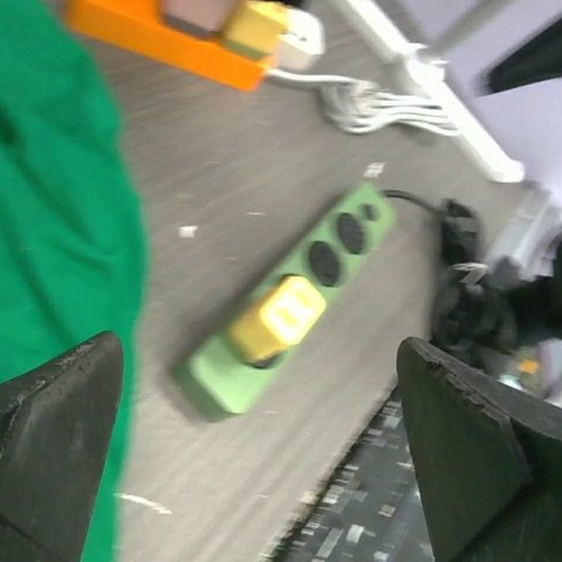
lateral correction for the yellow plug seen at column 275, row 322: 7 millimetres right
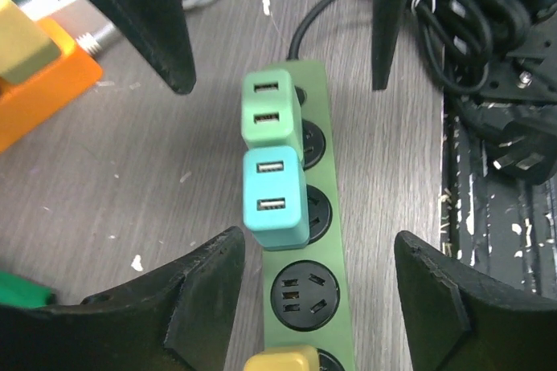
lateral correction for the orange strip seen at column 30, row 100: 209 millimetres left
